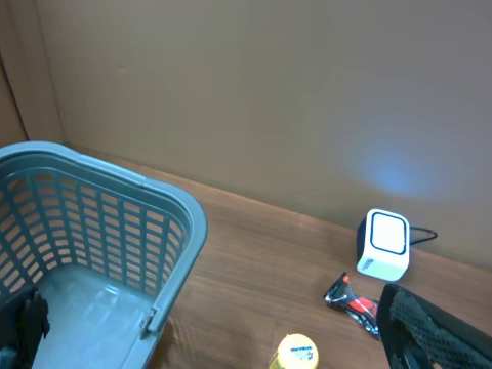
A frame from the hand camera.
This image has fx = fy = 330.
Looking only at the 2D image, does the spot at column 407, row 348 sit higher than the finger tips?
no
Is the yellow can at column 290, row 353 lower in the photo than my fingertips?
yes
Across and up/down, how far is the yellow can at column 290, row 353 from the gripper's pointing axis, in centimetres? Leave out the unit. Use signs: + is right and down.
(+11.2, +35.4)
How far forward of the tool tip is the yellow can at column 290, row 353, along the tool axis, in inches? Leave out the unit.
9.8
